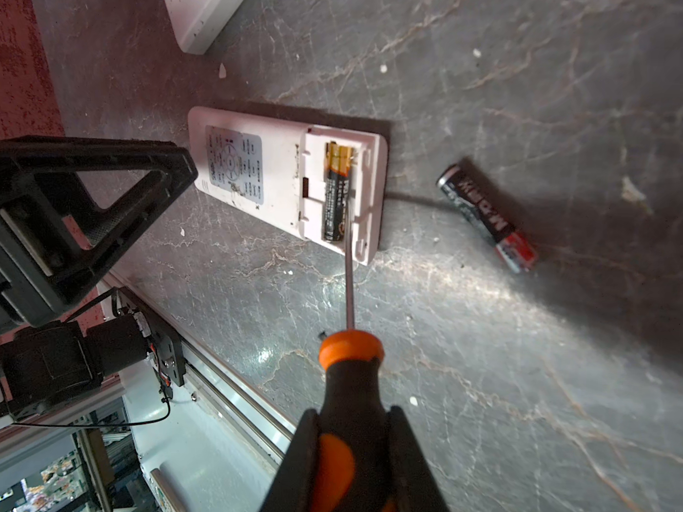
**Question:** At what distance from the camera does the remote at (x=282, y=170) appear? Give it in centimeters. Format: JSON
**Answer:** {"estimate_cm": 16.8}

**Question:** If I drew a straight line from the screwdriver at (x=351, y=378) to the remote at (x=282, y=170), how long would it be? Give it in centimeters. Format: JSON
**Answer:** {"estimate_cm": 11.1}

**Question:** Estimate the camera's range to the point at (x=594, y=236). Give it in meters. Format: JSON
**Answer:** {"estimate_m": 0.101}

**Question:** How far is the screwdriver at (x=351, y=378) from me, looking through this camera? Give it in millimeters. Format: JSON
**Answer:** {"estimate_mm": 90}

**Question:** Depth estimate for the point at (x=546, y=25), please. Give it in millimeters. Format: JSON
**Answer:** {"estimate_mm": 94}

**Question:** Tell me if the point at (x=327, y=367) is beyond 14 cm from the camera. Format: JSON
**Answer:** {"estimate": false}

